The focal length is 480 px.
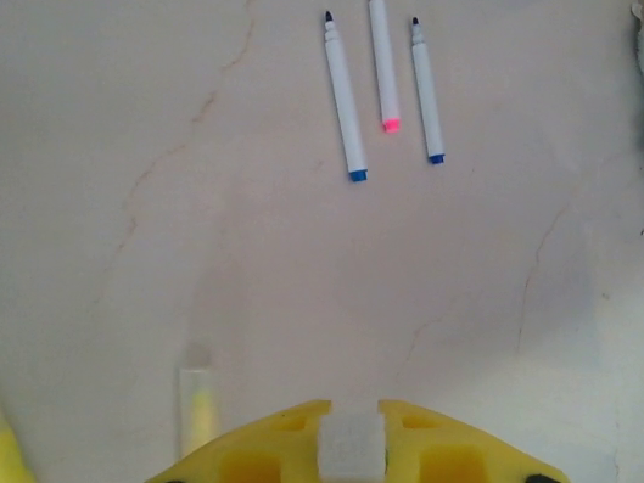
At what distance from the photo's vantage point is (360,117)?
25.7 cm

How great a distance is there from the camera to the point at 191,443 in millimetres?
191

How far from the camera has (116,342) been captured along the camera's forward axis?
0.182 m

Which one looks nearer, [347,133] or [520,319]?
[347,133]

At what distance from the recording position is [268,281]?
0.220 m

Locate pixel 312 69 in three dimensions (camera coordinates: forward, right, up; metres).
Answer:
(0.242, -0.005, 0.086)

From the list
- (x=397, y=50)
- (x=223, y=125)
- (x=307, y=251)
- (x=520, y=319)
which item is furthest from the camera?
(x=520, y=319)

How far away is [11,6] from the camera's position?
0.171m

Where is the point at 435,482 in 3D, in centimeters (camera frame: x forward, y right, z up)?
(6.8, 1.6, -3.5)

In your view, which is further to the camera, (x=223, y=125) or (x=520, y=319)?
(x=520, y=319)

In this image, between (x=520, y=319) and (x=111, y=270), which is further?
(x=520, y=319)

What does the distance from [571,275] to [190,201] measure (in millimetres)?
314

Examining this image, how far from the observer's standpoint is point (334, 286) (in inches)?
9.47

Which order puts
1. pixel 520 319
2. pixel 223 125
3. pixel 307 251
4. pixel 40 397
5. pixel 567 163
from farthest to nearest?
pixel 567 163
pixel 520 319
pixel 307 251
pixel 223 125
pixel 40 397

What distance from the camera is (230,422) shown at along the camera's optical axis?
205 millimetres

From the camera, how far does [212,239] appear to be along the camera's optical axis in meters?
0.206

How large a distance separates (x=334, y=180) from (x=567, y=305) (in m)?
0.243

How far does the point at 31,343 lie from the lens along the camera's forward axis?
0.547 ft

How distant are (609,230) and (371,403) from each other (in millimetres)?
307

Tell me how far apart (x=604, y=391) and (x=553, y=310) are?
111 mm

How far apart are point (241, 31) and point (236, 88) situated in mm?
27

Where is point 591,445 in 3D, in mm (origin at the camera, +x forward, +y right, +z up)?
(380, 223, -170)

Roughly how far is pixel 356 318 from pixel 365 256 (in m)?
0.033
